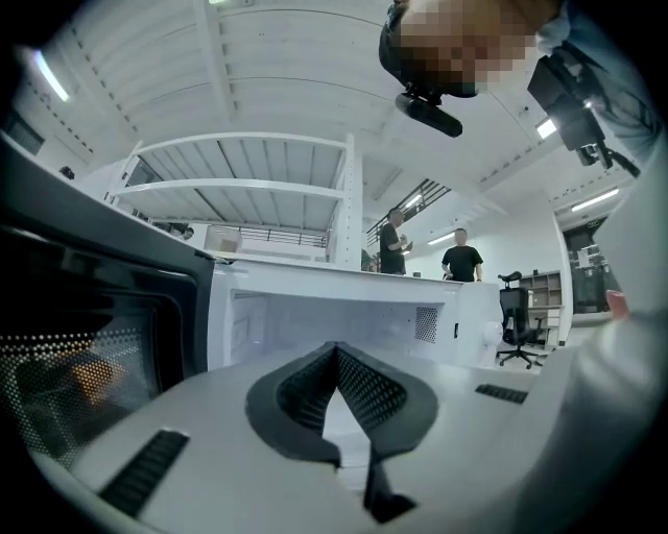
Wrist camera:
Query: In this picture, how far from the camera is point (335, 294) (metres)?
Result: 0.162 metres
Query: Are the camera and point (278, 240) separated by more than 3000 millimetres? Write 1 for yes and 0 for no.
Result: 1
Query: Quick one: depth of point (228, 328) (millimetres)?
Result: 138 millimetres
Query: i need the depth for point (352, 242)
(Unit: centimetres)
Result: 126.1 centimetres
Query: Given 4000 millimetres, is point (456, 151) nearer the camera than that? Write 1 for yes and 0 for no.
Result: 1
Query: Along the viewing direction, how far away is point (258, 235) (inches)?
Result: 233.5 inches
